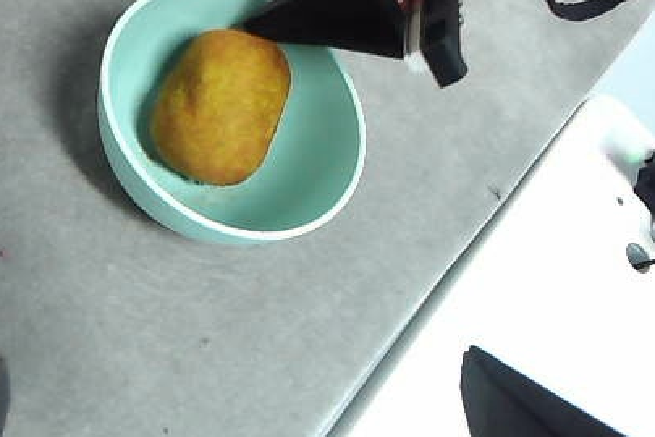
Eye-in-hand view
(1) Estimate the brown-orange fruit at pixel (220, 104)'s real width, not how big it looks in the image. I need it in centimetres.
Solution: 5.5 centimetres, roughly.
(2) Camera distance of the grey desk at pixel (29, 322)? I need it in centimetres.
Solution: The camera is 28.9 centimetres from the grey desk at pixel (29, 322).
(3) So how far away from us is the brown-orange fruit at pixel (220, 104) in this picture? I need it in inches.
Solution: Maybe 12.4 inches.
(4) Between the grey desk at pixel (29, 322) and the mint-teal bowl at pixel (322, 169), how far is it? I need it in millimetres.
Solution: ~142 millimetres
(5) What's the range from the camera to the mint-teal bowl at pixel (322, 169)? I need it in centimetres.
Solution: The mint-teal bowl at pixel (322, 169) sits about 33.3 centimetres away.
